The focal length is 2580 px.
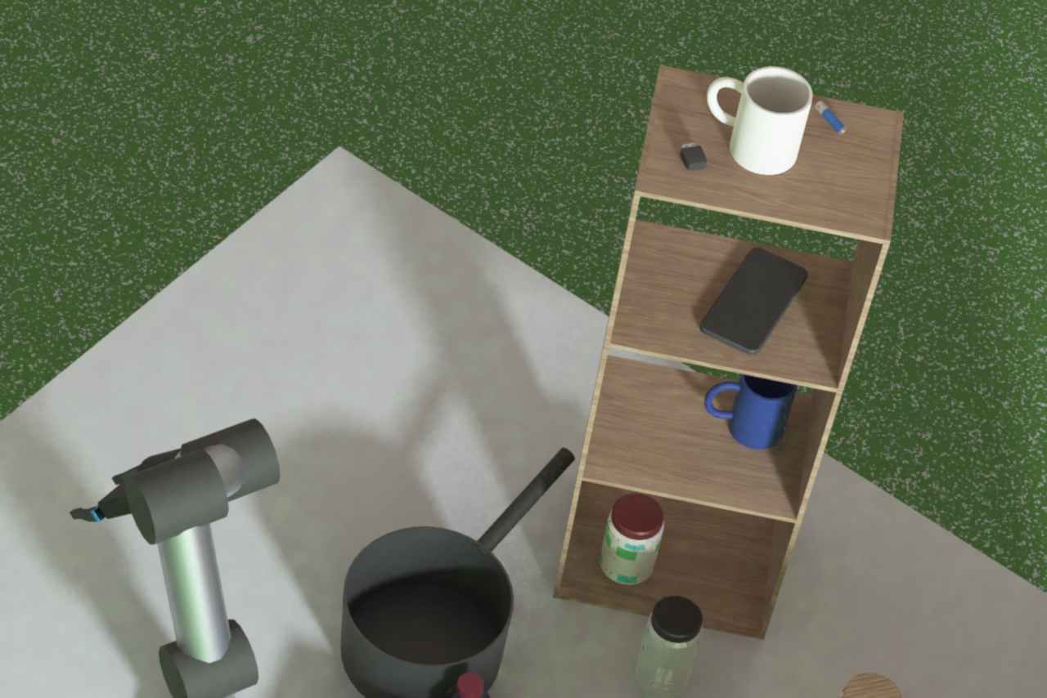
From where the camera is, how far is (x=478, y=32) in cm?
480.7

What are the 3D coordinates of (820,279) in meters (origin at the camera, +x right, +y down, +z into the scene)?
(0.334, -0.079, 2.905)

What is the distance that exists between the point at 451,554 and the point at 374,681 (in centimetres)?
19.3

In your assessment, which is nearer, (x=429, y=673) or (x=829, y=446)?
(x=429, y=673)

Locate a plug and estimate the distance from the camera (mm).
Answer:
[693, 157], 2650 mm

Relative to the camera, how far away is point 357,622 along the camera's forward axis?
3.114 meters

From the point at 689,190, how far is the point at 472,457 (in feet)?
2.517

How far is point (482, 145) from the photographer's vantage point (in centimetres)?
461.6

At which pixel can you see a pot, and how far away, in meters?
(433, 604), 3.143 meters

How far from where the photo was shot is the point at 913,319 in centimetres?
445.4

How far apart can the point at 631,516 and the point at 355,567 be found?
34.3 cm

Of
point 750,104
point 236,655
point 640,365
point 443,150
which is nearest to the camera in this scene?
point 750,104

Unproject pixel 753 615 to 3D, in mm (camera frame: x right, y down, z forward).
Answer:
(284, 328, 3182)

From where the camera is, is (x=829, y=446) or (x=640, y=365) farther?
(x=829, y=446)

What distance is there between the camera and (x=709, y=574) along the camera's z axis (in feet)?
10.548

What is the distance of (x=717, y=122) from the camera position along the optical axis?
2706 millimetres

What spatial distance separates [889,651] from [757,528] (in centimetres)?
23.1

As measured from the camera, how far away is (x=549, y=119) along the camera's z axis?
4676mm

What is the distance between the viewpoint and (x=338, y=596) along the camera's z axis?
123.65 inches
